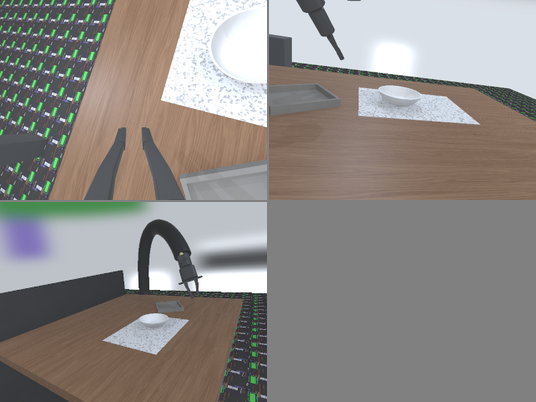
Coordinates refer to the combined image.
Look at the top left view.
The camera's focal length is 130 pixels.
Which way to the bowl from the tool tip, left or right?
Right, no doubt.
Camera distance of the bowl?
Looks like 208 mm.
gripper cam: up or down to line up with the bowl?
Up, as the camera sees it.
